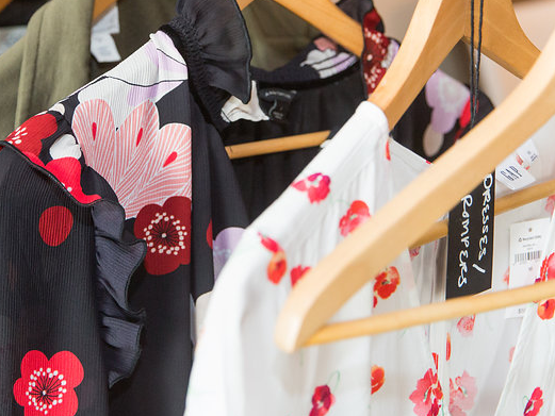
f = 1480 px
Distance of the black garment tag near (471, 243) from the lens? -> 99.5 cm
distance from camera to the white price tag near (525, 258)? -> 102.7 cm
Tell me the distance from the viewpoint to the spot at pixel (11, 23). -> 129.4 cm
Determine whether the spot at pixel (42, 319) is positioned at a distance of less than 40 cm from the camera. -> no
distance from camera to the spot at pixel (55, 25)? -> 104.8 cm
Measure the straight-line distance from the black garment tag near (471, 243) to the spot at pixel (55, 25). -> 32.5 cm
